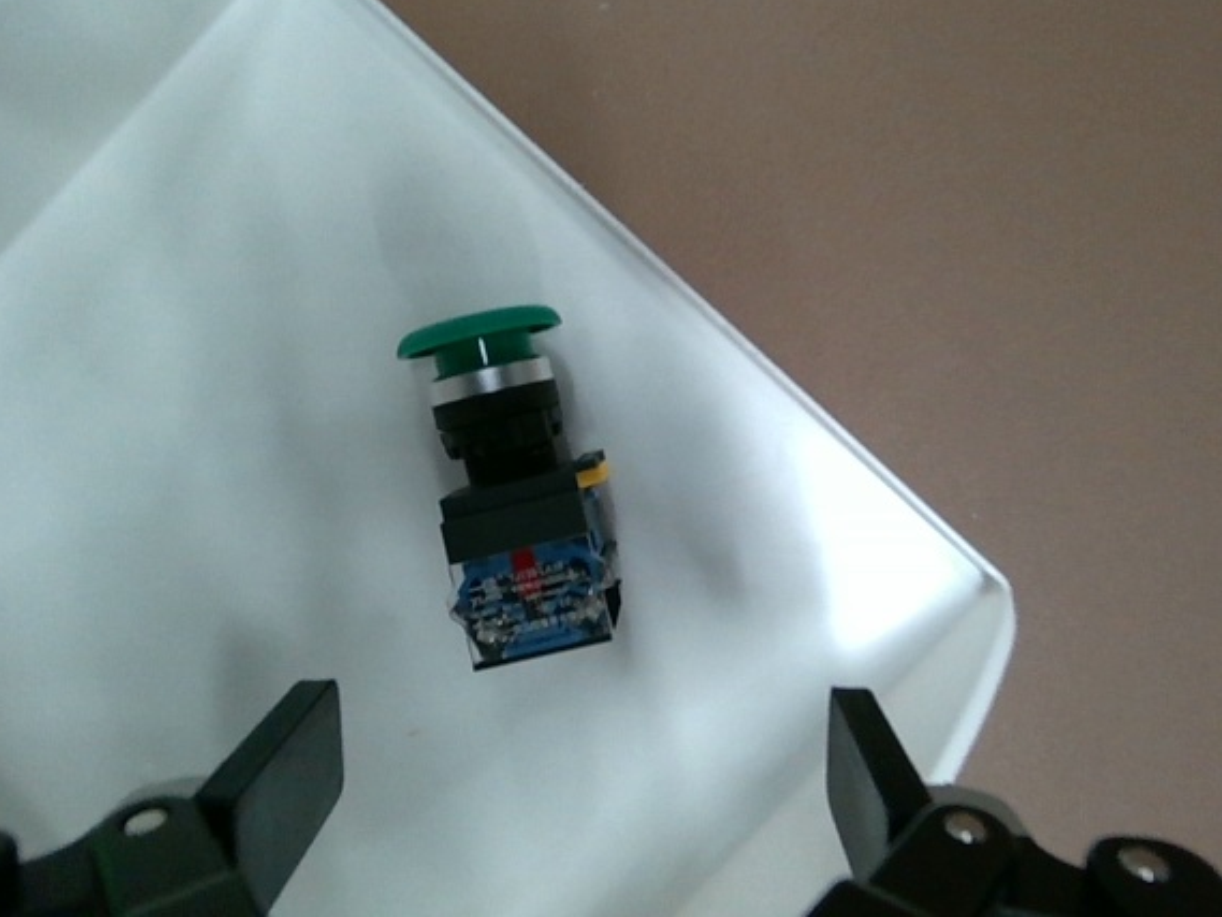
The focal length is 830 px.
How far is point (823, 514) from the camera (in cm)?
21.3
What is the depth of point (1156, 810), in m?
0.274
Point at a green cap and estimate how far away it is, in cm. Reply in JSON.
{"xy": [473, 342], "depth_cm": 18.9}
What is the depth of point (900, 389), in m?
0.279
